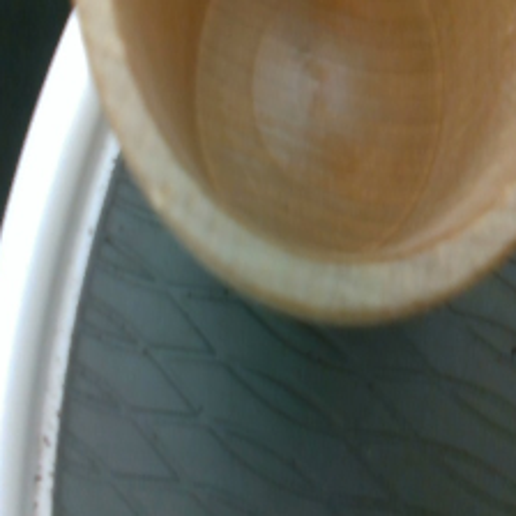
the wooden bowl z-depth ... 11.0 cm
